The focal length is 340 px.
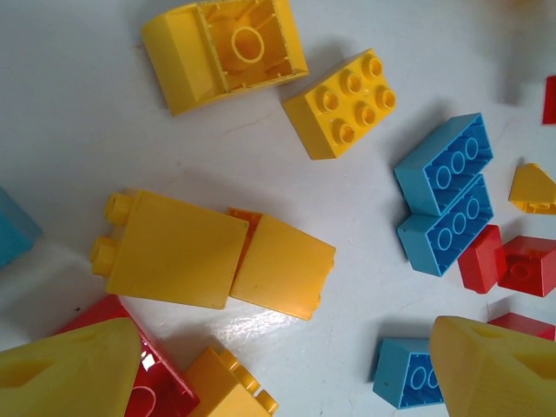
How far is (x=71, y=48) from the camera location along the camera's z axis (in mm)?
115

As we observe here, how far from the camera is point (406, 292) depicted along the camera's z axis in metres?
0.21

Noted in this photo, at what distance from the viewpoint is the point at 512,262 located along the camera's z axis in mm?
260

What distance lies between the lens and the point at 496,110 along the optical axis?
0.835ft

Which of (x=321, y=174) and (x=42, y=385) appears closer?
(x=42, y=385)

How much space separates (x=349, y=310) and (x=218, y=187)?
10.3 centimetres

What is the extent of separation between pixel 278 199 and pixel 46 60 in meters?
0.10

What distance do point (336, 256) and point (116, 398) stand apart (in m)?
0.12

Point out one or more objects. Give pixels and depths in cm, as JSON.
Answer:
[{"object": "red brick", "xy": [152, 387], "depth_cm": 11.5}, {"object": "flat-backed yellow brick", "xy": [174, 248], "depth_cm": 10.6}, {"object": "six-stud yellow brick", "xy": [343, 104], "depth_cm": 15.3}, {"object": "overturned hollow yellow brick", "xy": [226, 52], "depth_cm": 12.4}]

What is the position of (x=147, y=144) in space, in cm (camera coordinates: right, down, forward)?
(-5.0, -2.4, 12.9)

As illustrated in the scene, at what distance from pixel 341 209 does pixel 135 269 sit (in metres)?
0.11

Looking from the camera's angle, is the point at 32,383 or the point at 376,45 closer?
the point at 32,383

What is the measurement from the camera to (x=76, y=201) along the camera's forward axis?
0.12 metres

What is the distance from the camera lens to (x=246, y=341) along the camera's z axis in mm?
157

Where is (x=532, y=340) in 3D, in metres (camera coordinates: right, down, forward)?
(0.056, 0.029, 0.074)

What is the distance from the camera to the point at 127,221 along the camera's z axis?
0.328ft

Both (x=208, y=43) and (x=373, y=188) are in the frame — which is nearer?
(x=208, y=43)

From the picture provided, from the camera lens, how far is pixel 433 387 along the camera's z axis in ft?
0.66
